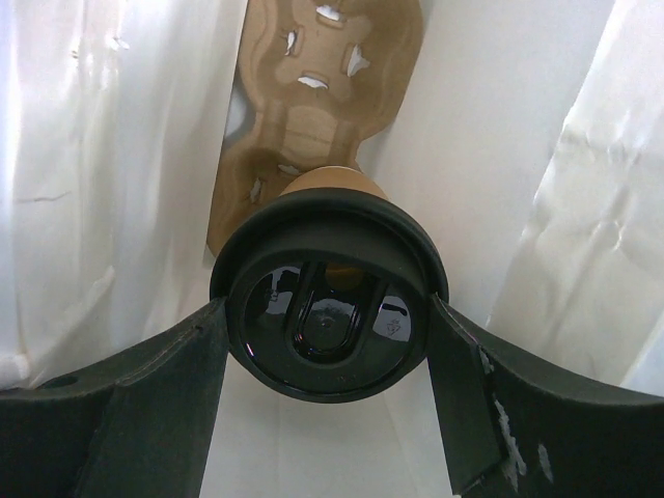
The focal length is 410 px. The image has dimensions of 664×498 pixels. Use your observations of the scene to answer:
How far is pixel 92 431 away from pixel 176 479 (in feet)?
0.139

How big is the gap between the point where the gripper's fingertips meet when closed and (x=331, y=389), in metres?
0.034

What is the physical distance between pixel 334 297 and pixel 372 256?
0.022 metres

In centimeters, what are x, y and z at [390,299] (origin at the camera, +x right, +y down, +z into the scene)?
(1.9, 1.5, 13.5)

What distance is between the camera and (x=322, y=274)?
13.4 cm

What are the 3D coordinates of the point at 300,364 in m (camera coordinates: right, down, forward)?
(-0.012, 0.041, 0.150)

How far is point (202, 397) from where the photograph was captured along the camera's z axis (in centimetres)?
11.3

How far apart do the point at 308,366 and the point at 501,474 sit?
82mm

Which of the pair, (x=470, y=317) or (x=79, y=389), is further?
(x=470, y=317)

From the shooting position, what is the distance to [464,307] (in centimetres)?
19.0

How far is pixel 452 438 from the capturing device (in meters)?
0.112

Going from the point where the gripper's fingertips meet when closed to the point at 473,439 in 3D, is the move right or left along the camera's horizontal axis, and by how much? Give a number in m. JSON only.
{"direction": "right", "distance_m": 0.035}

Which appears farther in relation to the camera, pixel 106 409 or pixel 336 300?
pixel 336 300

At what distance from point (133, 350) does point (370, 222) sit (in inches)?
3.18

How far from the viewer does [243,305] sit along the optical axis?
0.448 ft

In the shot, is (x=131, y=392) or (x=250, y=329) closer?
(x=131, y=392)

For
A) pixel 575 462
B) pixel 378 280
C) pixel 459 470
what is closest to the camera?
pixel 575 462

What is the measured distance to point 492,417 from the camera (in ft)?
0.279

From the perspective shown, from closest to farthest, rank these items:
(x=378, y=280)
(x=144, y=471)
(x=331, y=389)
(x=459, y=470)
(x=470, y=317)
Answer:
(x=144, y=471) → (x=459, y=470) → (x=378, y=280) → (x=331, y=389) → (x=470, y=317)

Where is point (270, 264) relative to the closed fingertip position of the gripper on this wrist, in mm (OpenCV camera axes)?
(-18, -16, -22)

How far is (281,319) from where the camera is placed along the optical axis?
0.465 feet

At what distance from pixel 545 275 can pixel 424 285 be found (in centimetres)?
4.9

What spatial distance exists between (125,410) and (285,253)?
0.212 feet

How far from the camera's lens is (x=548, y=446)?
6.3 centimetres

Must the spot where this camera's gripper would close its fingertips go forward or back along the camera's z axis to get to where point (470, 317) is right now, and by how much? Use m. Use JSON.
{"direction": "forward", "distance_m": 0.037}

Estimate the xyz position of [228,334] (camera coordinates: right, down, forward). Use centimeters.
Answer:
(-3.6, 2.8, 14.2)

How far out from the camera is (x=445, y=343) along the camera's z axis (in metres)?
0.120
